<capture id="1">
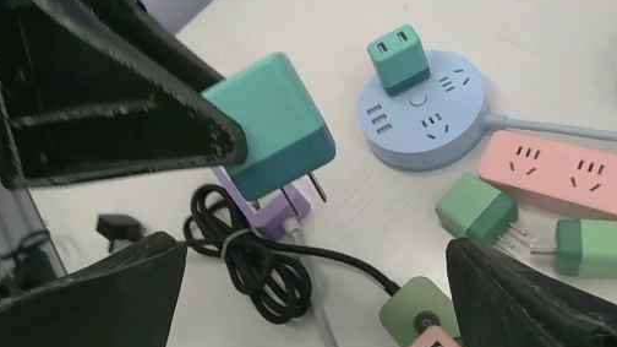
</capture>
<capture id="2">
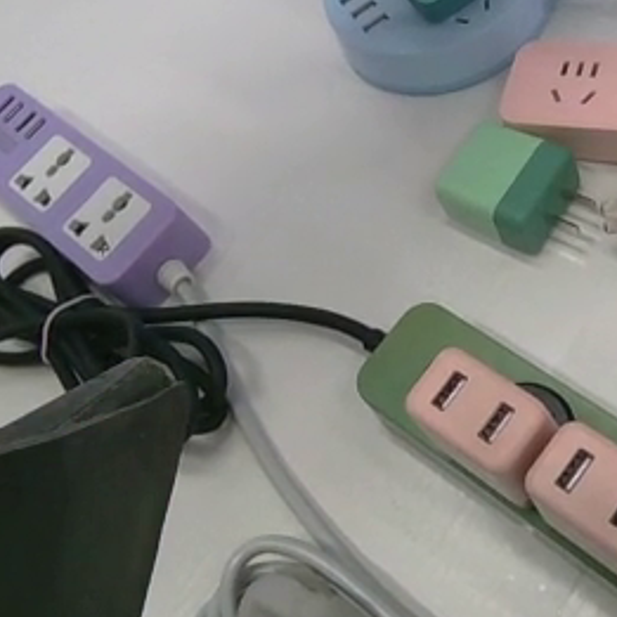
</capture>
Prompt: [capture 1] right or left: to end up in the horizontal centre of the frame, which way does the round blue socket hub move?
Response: left

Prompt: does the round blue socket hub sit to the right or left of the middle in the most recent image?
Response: right

